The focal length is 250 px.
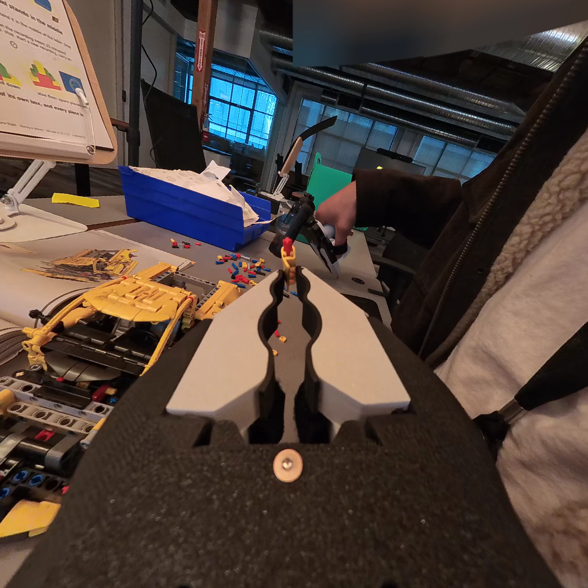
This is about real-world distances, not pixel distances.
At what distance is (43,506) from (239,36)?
6.499 metres

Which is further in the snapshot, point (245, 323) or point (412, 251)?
point (412, 251)

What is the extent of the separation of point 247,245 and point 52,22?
43.6 cm

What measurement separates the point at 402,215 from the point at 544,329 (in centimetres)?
32.4

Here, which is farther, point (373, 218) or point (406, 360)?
point (373, 218)

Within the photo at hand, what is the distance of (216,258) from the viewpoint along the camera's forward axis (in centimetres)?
49.2

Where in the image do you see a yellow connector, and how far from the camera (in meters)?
(288, 265), 0.136 meters

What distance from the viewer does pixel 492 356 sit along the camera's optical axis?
7.69 inches

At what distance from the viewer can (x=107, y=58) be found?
11.626 ft

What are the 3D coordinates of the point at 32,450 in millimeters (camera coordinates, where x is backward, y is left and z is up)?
(-133, 141, -84)

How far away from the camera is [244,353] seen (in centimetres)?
8.0

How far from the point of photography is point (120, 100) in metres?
3.938

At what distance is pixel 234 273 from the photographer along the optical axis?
1.467 feet

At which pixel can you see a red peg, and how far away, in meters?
(287, 245), 0.134 meters

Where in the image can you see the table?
(356, 254)

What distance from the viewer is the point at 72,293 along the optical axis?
9.33 inches

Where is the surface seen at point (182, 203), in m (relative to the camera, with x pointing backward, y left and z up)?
(-0.518, 0.233, 0.190)

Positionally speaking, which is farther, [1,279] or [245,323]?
[1,279]

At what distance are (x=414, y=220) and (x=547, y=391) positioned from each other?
0.358m

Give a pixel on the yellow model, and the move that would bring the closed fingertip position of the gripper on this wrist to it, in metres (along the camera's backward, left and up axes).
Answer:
[127,305], offset (-0.043, 0.132, -0.024)

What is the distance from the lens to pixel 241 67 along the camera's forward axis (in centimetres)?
497.9
